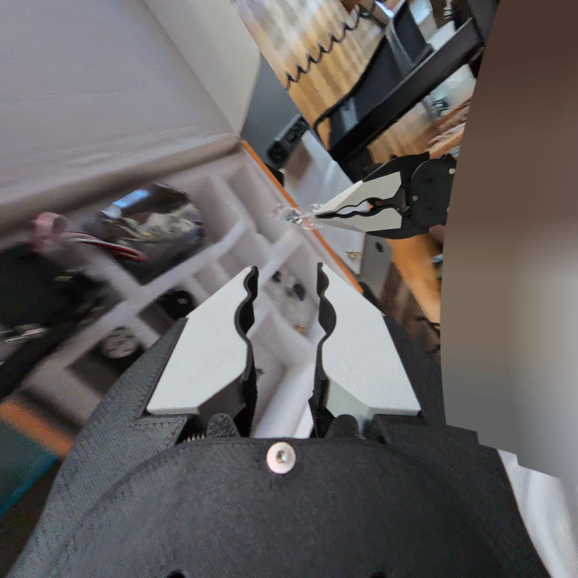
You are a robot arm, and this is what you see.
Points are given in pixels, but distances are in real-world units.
Question: Distance of the point at (191, 116) relative to the point at (394, 359)?
Answer: 32.6 cm

Question: Which one is more distant from the lens: the point at (263, 206) or the point at (107, 66)?
Answer: The point at (263, 206)

Question: Need the closer of the point at (394, 359) and the point at (56, 32) to the camera.
Answer: The point at (394, 359)

